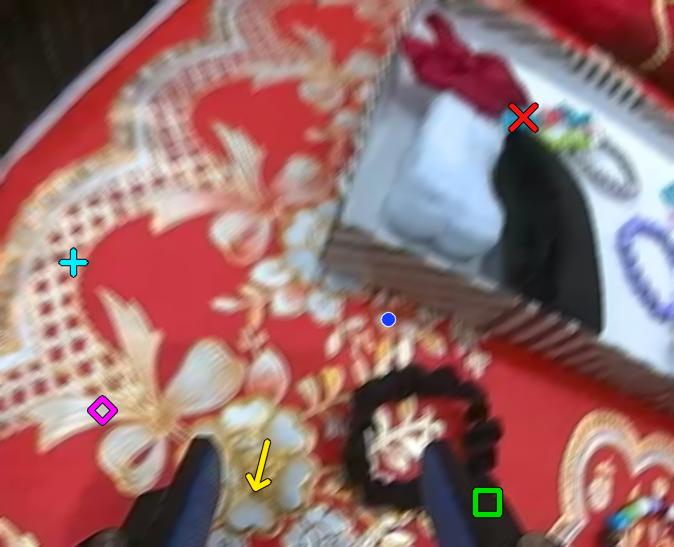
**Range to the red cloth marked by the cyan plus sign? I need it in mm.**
187 mm

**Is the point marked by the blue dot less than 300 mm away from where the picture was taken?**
Yes

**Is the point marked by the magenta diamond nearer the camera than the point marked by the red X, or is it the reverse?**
The point marked by the magenta diamond

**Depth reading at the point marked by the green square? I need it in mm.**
88 mm

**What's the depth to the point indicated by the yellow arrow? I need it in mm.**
165 mm

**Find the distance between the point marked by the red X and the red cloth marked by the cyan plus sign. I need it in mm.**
266 mm

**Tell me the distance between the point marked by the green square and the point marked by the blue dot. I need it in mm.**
122 mm

